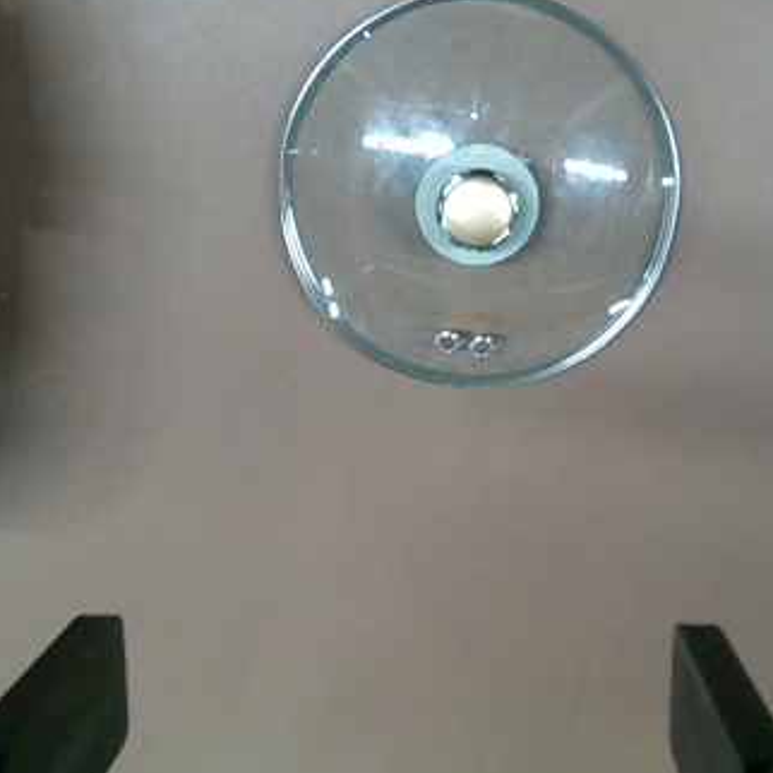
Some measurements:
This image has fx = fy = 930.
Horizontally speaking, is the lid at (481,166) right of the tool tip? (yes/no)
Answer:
Yes.
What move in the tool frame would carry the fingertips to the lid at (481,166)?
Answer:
2.2 cm to the right, 11.7 cm up and 37.0 cm forward.
